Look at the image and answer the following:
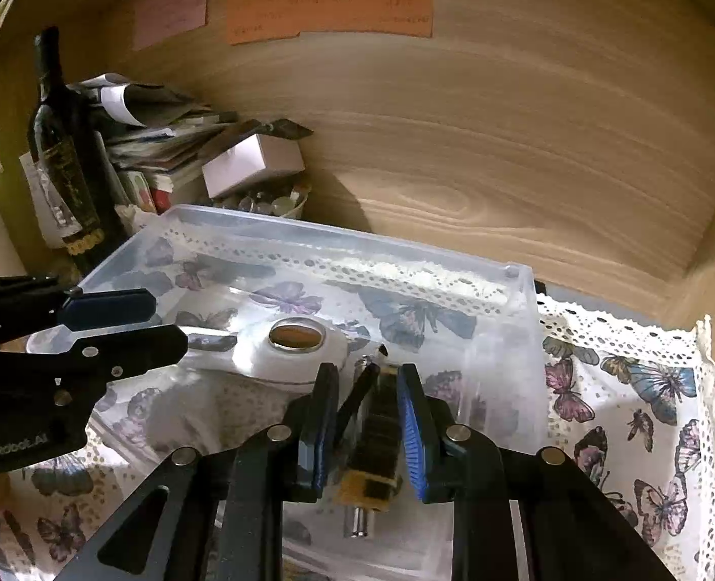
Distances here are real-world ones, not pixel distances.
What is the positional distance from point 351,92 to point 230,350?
0.768 ft

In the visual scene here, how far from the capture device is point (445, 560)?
10.5 cm

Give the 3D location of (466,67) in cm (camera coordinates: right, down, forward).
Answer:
(8.6, -18.0, 19.4)

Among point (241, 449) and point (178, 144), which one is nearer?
point (241, 449)

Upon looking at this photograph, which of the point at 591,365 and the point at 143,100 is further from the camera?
the point at 143,100

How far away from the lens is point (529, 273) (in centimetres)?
15.2

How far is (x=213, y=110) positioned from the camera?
289 mm

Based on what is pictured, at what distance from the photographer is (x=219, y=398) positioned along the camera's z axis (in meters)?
0.172

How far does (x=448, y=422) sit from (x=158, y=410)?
0.581ft

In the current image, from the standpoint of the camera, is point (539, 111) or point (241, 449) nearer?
point (241, 449)

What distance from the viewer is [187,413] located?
16.2 centimetres

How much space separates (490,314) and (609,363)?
115mm

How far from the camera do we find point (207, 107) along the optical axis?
286 millimetres

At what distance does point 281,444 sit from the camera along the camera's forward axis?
2.91 inches

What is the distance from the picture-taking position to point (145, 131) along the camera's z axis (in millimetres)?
222

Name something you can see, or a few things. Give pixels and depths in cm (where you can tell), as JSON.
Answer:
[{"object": "dark case", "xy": [381, 419]}, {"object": "butterfly cloth", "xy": [627, 393], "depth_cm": 16.5}]

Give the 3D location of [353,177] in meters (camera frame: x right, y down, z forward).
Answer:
(-0.005, -0.111, 0.296)

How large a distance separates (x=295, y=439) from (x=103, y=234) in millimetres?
302
